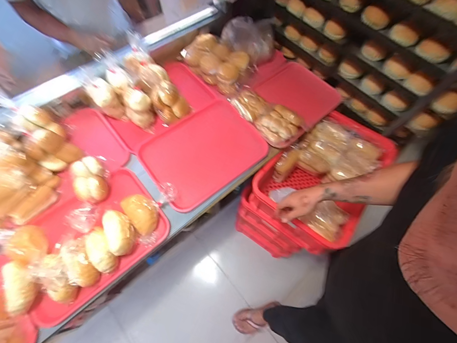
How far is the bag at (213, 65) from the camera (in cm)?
93.9
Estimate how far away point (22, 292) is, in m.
0.533
